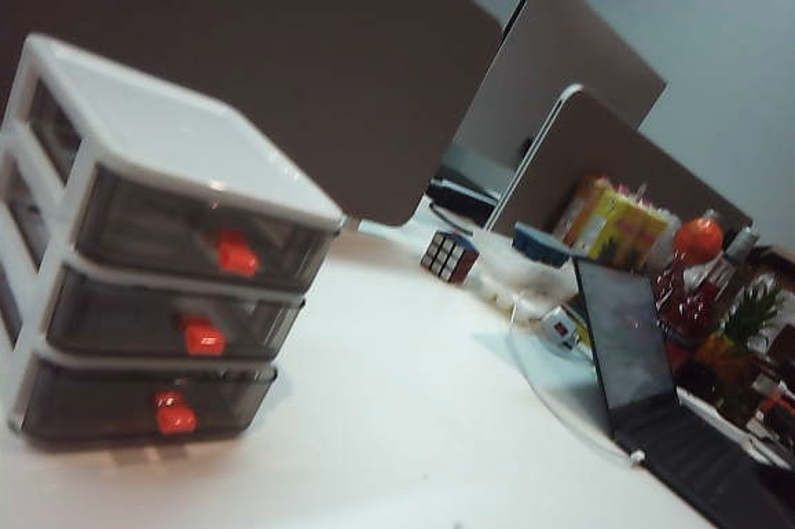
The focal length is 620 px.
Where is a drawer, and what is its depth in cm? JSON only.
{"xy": [98, 319], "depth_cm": 30.0}
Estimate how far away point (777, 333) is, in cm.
109.3
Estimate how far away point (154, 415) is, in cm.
34.7
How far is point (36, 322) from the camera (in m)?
0.296
